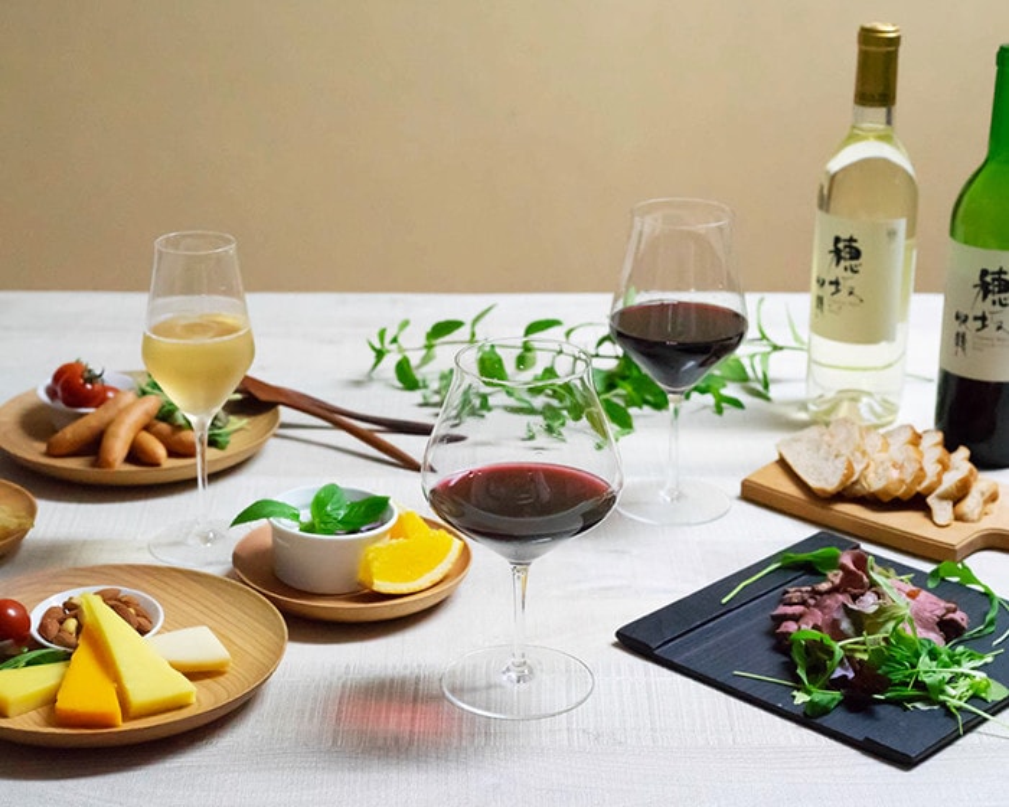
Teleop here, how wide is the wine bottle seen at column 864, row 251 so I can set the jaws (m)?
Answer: 0.07
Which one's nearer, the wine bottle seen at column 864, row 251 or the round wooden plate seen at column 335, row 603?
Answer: round wooden plate
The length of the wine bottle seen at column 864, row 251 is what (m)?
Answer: 0.30
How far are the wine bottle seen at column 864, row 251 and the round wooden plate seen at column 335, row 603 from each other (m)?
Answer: 0.50
